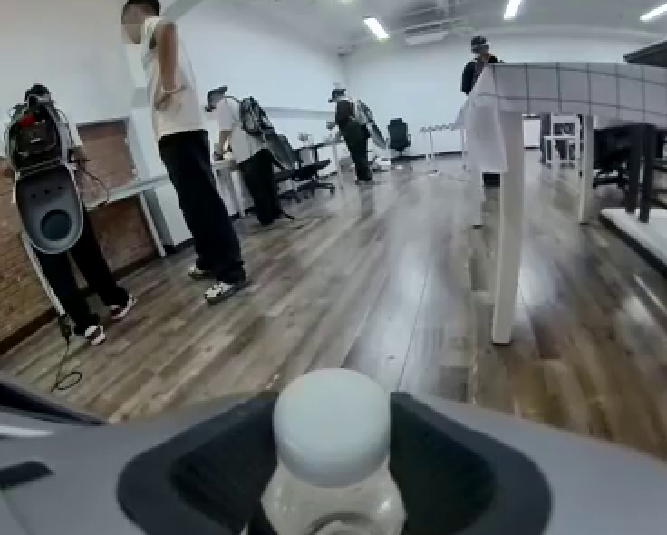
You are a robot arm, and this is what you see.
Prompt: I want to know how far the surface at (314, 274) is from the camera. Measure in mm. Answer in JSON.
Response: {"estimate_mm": 1486}

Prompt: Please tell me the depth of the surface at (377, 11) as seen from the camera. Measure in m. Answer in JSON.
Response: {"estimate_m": 4.165}

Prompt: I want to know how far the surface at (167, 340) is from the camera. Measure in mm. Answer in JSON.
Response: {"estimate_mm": 1162}

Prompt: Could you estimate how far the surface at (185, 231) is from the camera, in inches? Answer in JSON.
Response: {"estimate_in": 105.3}

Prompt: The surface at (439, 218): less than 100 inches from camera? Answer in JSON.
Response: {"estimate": true}

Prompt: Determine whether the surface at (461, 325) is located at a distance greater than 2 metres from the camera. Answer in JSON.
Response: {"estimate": false}

